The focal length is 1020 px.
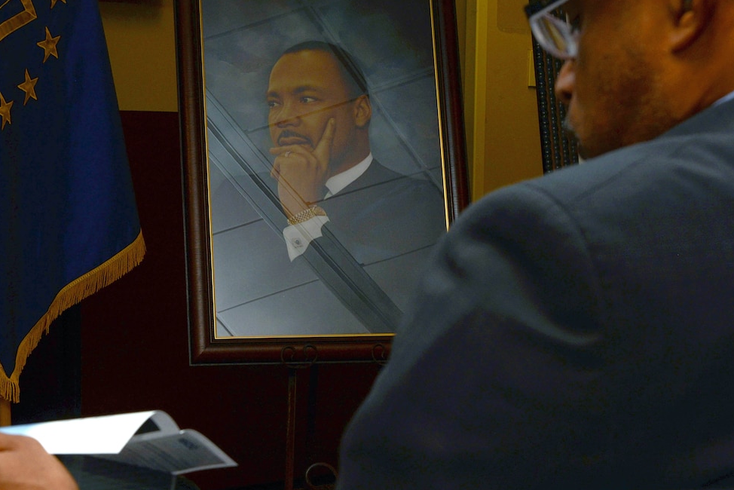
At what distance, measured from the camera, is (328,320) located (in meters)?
2.23

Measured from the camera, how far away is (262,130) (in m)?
2.27

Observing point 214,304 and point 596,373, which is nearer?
point 596,373

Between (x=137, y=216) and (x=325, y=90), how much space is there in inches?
20.9

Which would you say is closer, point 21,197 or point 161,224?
point 21,197

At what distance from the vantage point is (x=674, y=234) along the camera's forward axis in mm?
556

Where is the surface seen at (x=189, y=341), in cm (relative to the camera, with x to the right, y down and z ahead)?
(-37, 20, 213)

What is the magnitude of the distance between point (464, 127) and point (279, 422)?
1.30m

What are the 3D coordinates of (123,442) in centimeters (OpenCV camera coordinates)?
(-20, 16, 83)

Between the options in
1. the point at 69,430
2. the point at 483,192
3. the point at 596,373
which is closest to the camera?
the point at 596,373

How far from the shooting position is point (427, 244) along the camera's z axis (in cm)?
234

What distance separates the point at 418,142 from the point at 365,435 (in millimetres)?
1839

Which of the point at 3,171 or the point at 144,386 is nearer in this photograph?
the point at 3,171

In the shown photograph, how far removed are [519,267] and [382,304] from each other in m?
1.72

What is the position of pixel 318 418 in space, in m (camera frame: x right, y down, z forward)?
(-0.16, 0.57, 3.39)

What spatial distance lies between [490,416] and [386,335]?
1.70m

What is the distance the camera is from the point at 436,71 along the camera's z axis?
2.43 m

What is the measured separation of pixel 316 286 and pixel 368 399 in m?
1.65

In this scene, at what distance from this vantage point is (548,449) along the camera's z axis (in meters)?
0.54

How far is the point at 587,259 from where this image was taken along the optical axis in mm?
537

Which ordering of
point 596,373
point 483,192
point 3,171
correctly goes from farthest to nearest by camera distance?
1. point 483,192
2. point 3,171
3. point 596,373

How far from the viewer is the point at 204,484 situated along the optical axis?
3.24 meters

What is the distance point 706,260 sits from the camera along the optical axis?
56cm
